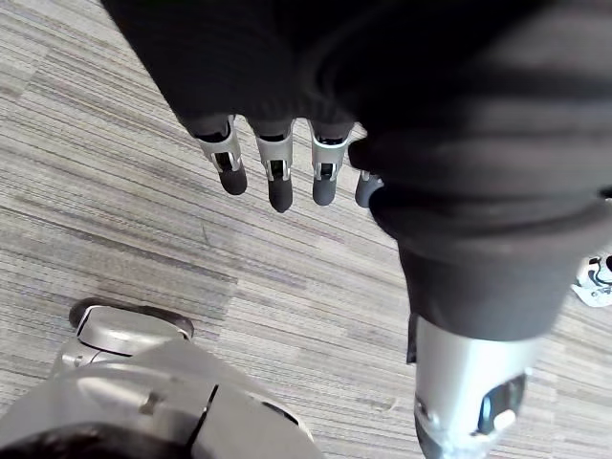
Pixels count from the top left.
Input: I'd like the distance from the camera to the point at 362,169.
Output: It's roughly 7.2 centimeters from the lens.
Input: By what amount is the point at 149,156 deeper than the point at 84,401?
Output: Approximately 37.9 centimeters.
Input: What's the camera depth reading for the point at 393,442?
Output: Maybe 59.9 centimeters.
Input: How far does the camera sit from the point at 142,70?
Output: It's 52.0 centimeters away.
Input: Report the depth value at the point at 303,336.
Output: 56.0 centimeters, roughly.
Input: Estimate how far from the lens the point at 240,300 is.
Output: Around 53.0 centimeters.
